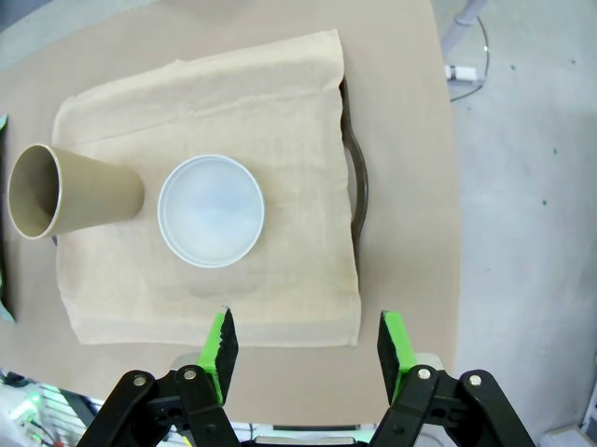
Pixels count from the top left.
distance camera to the surface at (570,303) (m):
1.042
measured distance the surface at (159,40) to the bowl at (211,210) (m):
0.265
the bowl at (211,210) depth (from camera) (m):
0.374
depth at the surface at (17,366) (m):
0.508
straight-line distance the surface at (482,15) to the surface at (570,303) (m):
1.222
